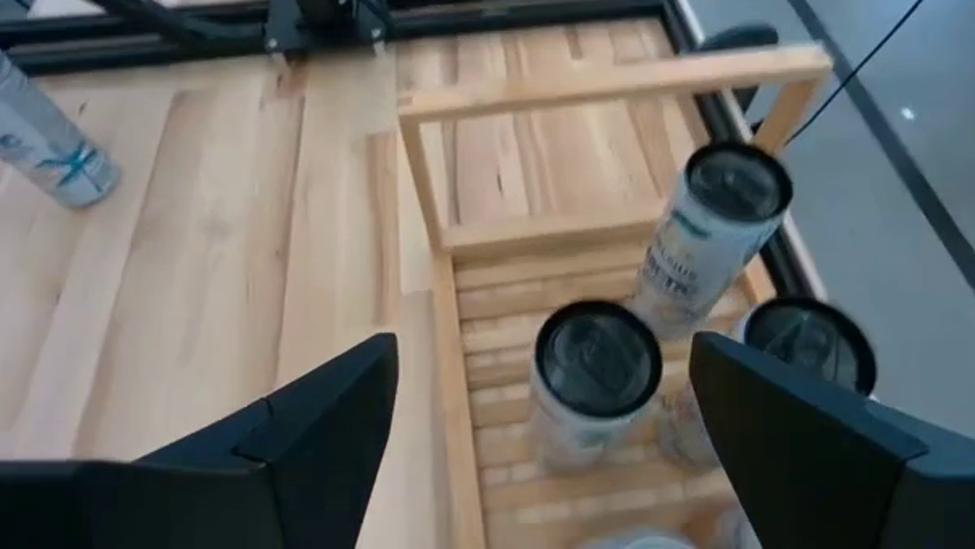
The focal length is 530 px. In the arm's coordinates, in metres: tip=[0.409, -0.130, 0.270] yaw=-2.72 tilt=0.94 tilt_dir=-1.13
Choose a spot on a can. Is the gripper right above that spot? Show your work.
Can: at (733, 192)
Going straight down, the gripper lands at: (524, 525)
Gap right in the picture ~ 0.108 m
Gap up in the picture ~ 0.135 m
Picture right, in the arm's axes = (cos(yaw), sin(yaw)) = (cos(-2.72), sin(-2.72)) = (-0.912, -0.409)
Picture up, in the arm's axes = (-sin(yaw), cos(yaw)) = (0.409, -0.912)
Move = gap right * picture right + gap up * picture up = 0.108 * (-0.912, -0.409) + 0.135 * (0.409, -0.912) = (-0.043, -0.167) m
Goal = tip + move = (0.409, -0.130) + (-0.043, -0.167) = (0.366, -0.297) m
Length of the move = sqrt((-0.043)**2 + (-0.167)**2) = 0.172 m
Lined up (within 0.02 m)? 0.172 >= 0.02, so no
